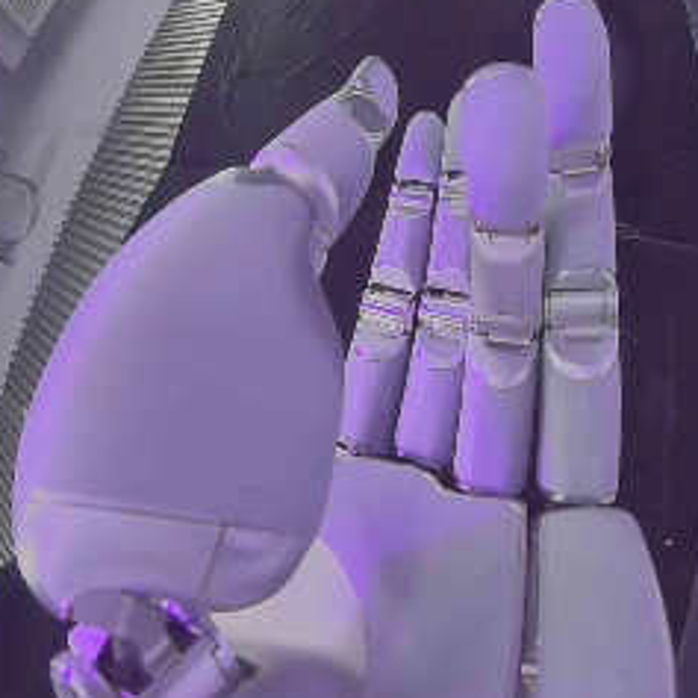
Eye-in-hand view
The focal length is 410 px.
Operator: Is it the case that the surface at column 69, row 260 is closer to the camera than the surface at column 231, row 154? (Y/N)
Robot: N
Operator: Say whether the surface at column 481, row 42 sits closer to the lens than the surface at column 637, row 234 does. (Y/N)
Robot: N
Operator: If you measured straight from the surface at column 69, row 260 to the surface at column 637, row 387 with a ruler, what would you get?
Robot: 1531 mm
